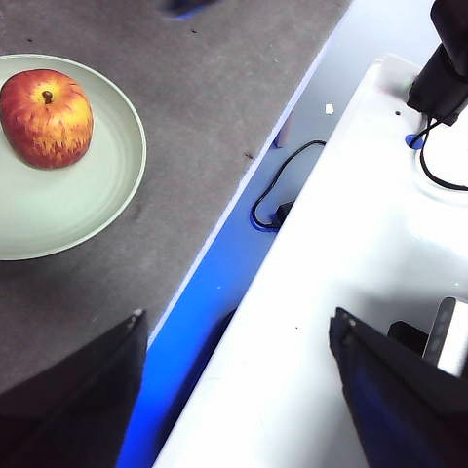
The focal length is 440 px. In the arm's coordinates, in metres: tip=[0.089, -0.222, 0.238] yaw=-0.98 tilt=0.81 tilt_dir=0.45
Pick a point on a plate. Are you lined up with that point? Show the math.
Plate: pixel (106, 185)
Where the gripper would land, going straight down: (200, 396)
Gap right in the image ≈ -0.086 m
Gap up in the image ≈ 0.171 m
Image right, in the arm's axes = (cos(yaw), sin(yaw)) = (cos(-0.98), sin(-0.98)) = (0.557, -0.830)
Image up, in the arm's axes = (-sin(yaw), cos(yaw)) = (0.830, 0.557)
Move = gap right × image right + gap up × image up = -0.086 × (0.557, -0.830) + 0.171 × (0.830, 0.557) = (0.094, 0.167) m
Goal = tip + move = (0.089, -0.222) + (0.094, 0.167) = (0.183, -0.055) m
Length of the move = √(0.094² + 0.167²) = 0.192 m
Lined up (within 0.02 m)? 0.192 ≥ 0.02, so no
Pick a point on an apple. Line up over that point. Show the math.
Apple: pixel (46, 117)
Where the gripper would land, going straight down: (200, 396)
Gap right in the image ≈ -0.128 m
Gap up in the image ≈ 0.198 m
Image right, in the arm's axes = (cos(yaw), sin(yaw)) = (cos(-0.98), sin(-0.98)) = (0.557, -0.830)
Image up, in the arm's axes = (-sin(yaw), cos(yaw)) = (0.830, 0.557)
Move = gap right × image right + gap up × image up = -0.128 × (0.557, -0.830) + 0.198 × (0.830, 0.557) = (0.093, 0.217) m
Goal = tip + move = (0.089, -0.222) + (0.093, 0.217) = (0.182, -0.005) m
Length of the move = √(0.093² + 0.217²) = 0.236 m
Already lined up (within 0.02 m)? 0.236 ≥ 0.02, so no
